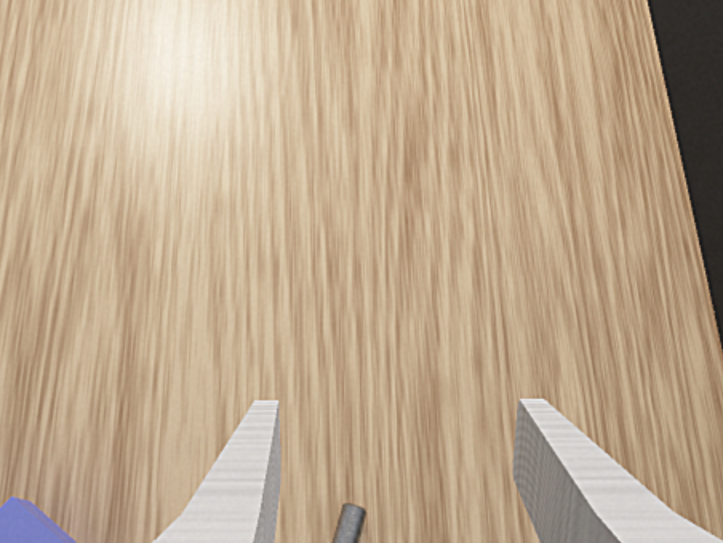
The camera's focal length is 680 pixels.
Q: Along the viewing direction, how far away is the spot at pixel (333,374) in cm?
A: 36.1
Q: what depth is the spot at pixel (464,460) at
Answer in cm.
A: 36.5
Q: I want to know how far the spot at pixel (48,271) is from the camera. Answer in cm.
A: 33.7
Q: How far do you reckon the spot at pixel (295,164) is from the spot at pixel (298,63) in cm?
A: 7.1
